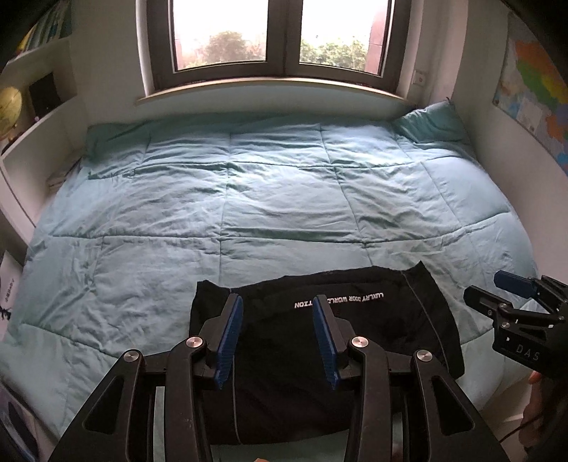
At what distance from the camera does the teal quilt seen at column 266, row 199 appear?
about 65.3 centimetres
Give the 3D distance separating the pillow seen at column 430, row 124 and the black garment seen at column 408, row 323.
about 92.6 centimetres
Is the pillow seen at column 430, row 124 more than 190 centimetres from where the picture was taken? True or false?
false
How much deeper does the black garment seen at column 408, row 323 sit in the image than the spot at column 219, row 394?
about 7.6 centimetres
